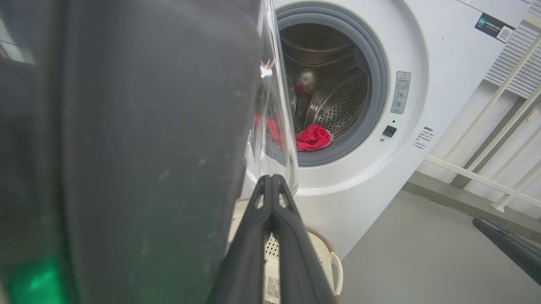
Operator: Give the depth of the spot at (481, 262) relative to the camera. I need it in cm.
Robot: 106.4 cm
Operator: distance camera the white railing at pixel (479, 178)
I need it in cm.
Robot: 133.5 cm
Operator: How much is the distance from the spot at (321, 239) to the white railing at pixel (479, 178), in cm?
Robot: 146.6 cm
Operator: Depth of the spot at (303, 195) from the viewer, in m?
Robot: 0.562 m
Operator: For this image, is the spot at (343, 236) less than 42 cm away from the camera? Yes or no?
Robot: no
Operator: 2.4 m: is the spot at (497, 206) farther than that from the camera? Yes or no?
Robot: no
